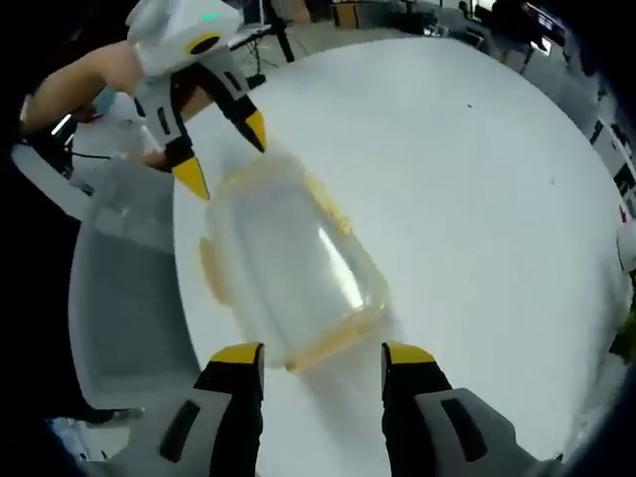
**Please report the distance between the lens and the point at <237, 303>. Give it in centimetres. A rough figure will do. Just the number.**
23

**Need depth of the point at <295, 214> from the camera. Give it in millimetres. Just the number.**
250

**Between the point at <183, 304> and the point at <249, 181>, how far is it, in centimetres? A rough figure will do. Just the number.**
21

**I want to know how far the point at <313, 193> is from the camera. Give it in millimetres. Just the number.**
255

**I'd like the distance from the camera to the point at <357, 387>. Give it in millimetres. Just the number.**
168

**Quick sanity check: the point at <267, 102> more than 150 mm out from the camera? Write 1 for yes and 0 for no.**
1

